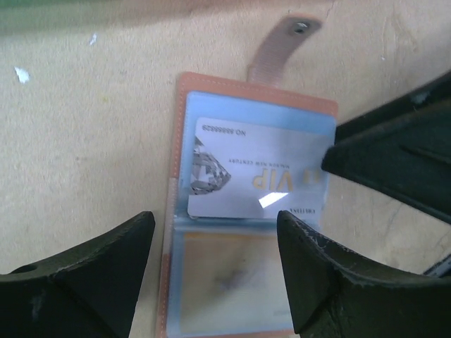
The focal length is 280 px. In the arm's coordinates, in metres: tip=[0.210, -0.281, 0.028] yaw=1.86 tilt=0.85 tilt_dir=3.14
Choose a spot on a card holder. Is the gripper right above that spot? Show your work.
Card holder: at (251, 144)
Going straight down, the gripper lands at: (212, 216)
Error right in the picture ≈ 0.022 m
Error up in the picture ≈ 0.040 m
Picture right, in the arm's axes = (cos(yaw), sin(yaw)) = (cos(1.86), sin(1.86)) = (-0.285, 0.958)
Picture up, in the arm's axes = (-sin(yaw), cos(yaw)) = (-0.958, -0.285)
Move = error right × picture right + error up × picture up = 0.022 × (-0.285, 0.958) + 0.040 × (-0.958, -0.285) = (-0.045, 0.010) m
New position = tip + move = (0.210, -0.281) + (-0.045, 0.010) = (0.165, -0.271) m
Length of the move = √((-0.045)² + 0.010²) = 0.046 m
Lined up (within 0.02 m)? 0.046 ≥ 0.02, so no
